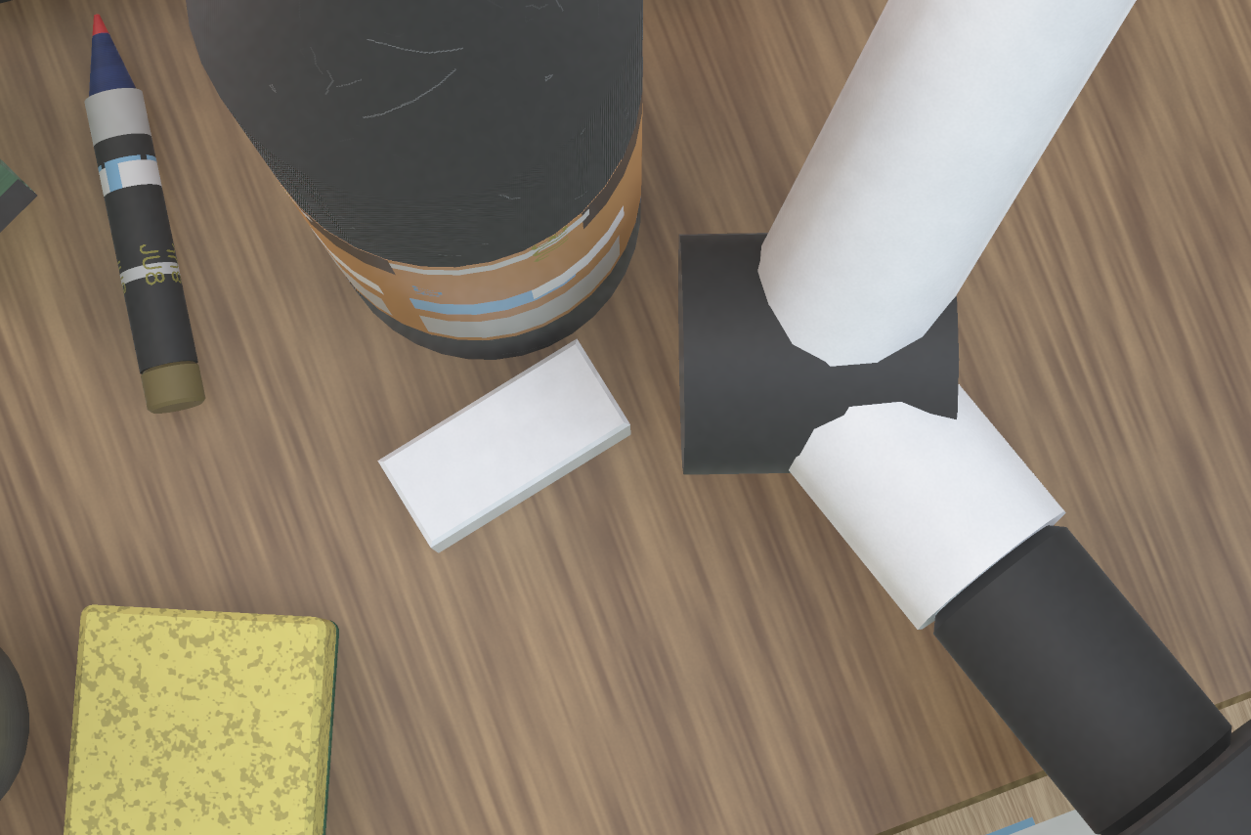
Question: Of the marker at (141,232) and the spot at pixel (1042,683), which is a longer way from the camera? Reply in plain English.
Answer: Probably the marker at (141,232).

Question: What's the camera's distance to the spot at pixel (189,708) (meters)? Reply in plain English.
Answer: Roughly 0.661 meters.

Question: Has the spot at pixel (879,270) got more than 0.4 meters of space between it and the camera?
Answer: yes

